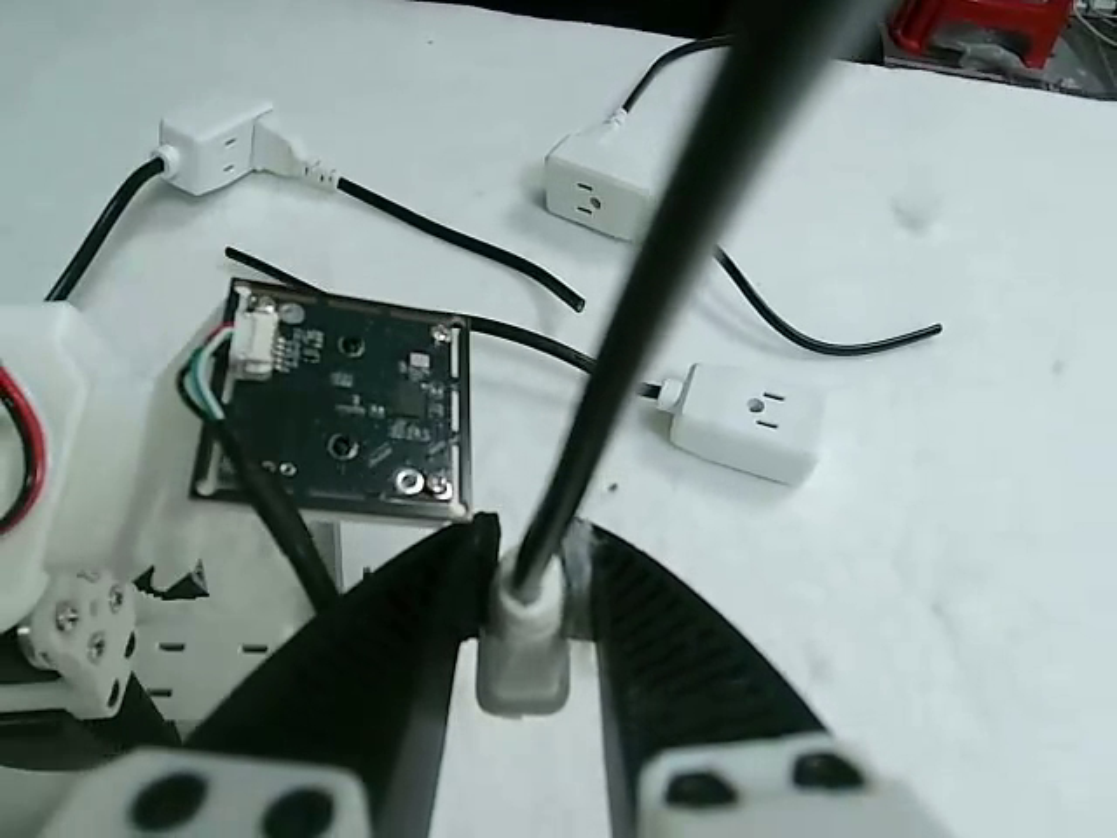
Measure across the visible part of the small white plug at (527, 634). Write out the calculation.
True size ≈ 1.4 cm
Opposite edges: (480, 633), (567, 636)
Size in the image = √((567 − 480)² + (636 − 633)²) = 87 px
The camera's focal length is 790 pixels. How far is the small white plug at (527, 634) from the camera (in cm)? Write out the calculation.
Distance = focal length × true size ÷ size in the image = 790 × 1.4 ÷ 87 = 12.7 cm
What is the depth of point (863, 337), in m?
0.31
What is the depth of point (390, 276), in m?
0.32
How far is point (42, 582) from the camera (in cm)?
12.5
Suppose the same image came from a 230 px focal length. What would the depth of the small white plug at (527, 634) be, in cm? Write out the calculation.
Distance = focal length × true size ÷ size in the image = 230 × 1.4 ÷ 87 = 3.7 cm
